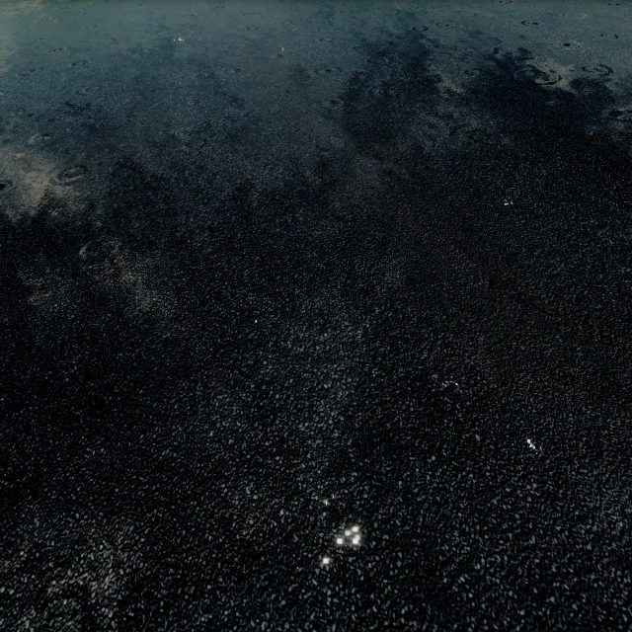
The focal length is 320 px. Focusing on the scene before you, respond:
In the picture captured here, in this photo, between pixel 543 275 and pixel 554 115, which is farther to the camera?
pixel 554 115

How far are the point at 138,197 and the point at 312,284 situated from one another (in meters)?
1.37

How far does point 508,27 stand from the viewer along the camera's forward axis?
3.54 metres

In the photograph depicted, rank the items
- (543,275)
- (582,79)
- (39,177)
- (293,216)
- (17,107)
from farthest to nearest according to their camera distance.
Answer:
(17,107)
(582,79)
(39,177)
(293,216)
(543,275)

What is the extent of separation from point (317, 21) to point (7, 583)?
5660 mm

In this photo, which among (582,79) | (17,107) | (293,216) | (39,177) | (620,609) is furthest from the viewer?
(17,107)

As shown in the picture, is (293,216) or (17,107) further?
(17,107)

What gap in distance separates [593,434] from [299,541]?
1.04 metres

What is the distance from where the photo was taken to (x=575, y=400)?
1.15 m

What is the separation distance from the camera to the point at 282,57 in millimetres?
3379

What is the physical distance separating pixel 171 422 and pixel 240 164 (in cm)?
177

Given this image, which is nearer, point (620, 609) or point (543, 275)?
point (620, 609)

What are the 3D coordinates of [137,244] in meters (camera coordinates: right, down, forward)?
(-1.00, -0.40, 1.77)

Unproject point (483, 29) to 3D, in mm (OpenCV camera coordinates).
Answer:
(1880, -3222, 3549)

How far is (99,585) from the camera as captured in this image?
3.02 feet

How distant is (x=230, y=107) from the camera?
9.00 feet

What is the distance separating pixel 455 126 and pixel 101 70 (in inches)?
150

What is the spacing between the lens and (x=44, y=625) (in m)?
0.88

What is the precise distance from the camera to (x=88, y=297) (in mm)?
1565

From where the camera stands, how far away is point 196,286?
1566 millimetres

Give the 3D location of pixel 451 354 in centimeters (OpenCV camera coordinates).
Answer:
(55, 15, 128)

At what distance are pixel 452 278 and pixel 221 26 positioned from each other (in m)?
4.95

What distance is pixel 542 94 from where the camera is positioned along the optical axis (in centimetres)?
255
